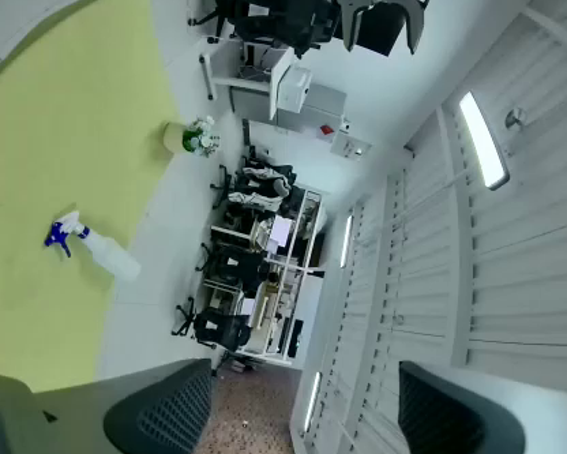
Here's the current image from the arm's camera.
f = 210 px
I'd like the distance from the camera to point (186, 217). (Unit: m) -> Roughly 2.420m.
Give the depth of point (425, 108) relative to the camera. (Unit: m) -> Approximately 2.253m.
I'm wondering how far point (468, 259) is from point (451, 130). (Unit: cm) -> approx 163.6cm
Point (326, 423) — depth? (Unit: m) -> Depth: 2.548m.
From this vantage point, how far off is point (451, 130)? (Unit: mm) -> Approximately 1970mm.
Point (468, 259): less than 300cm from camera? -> Yes
